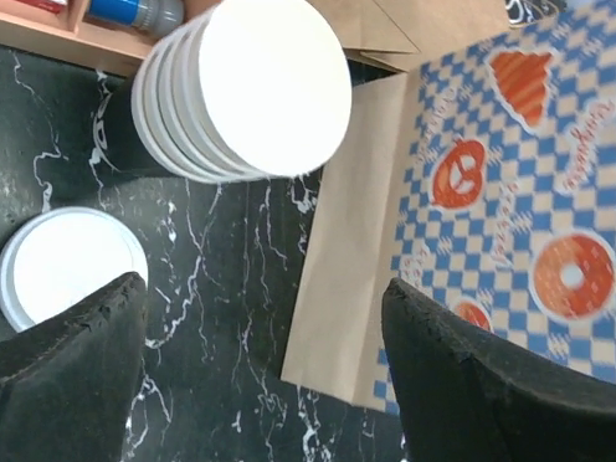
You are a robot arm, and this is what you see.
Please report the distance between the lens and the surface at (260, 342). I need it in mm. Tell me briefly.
Its depth is about 458 millimeters.
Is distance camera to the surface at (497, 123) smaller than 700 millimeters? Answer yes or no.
Yes
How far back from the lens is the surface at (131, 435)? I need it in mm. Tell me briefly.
381 millimeters or so.
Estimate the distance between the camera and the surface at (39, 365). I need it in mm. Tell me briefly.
Roughly 78 millimeters from the viewpoint.
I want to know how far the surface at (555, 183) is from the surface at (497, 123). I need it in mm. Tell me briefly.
They're about 64 millimeters apart.
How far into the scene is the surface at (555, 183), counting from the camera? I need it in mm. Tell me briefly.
Roughly 321 millimeters.
